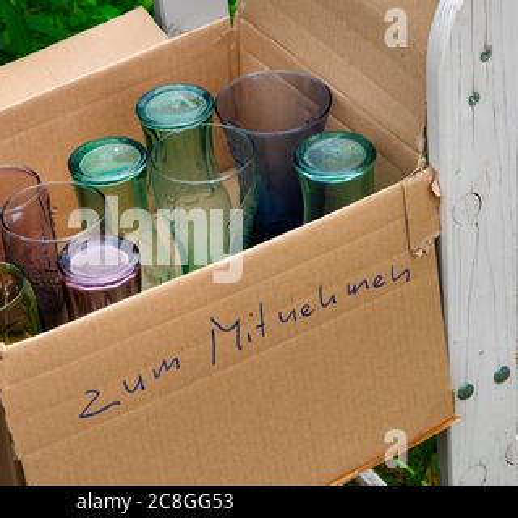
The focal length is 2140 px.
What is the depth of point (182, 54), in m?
1.678
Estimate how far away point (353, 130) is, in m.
1.597
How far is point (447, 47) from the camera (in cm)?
147.0
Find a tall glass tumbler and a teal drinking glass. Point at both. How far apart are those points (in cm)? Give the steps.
Tall glass tumbler: pixel (277, 138), depth ≈ 158.9 cm
Teal drinking glass: pixel (206, 191), depth ≈ 155.5 cm
Gap across the image ≈ 6.8 cm
Depth gap = 158.9 - 155.5 = 3.4 cm
Distance = √(gap across the image² + depth gap²) = √(6.8² + 3.4²) = 7.6 cm
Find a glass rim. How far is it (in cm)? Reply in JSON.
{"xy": [284, 75], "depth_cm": 164.2}
